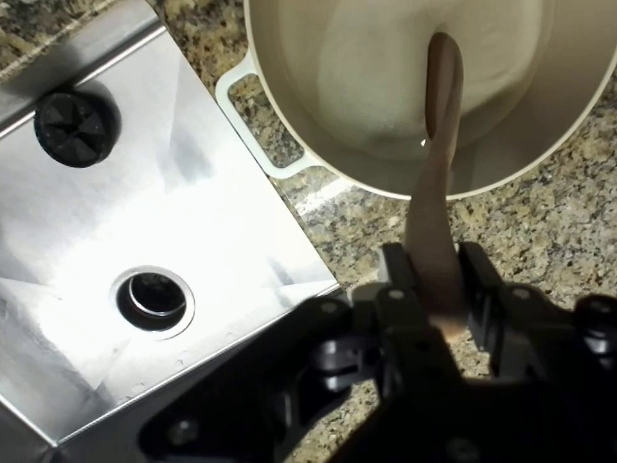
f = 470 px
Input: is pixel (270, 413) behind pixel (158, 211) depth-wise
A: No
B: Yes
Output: A
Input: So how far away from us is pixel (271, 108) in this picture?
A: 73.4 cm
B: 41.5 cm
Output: B
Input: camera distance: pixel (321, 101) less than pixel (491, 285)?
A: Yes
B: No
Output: B
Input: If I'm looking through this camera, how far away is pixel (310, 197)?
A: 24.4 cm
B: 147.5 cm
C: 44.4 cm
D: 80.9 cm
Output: C
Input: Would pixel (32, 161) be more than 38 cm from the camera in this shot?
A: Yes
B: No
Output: A
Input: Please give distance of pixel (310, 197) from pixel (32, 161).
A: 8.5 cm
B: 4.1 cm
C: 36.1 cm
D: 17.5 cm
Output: C
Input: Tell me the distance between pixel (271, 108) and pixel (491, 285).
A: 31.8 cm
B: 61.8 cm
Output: A
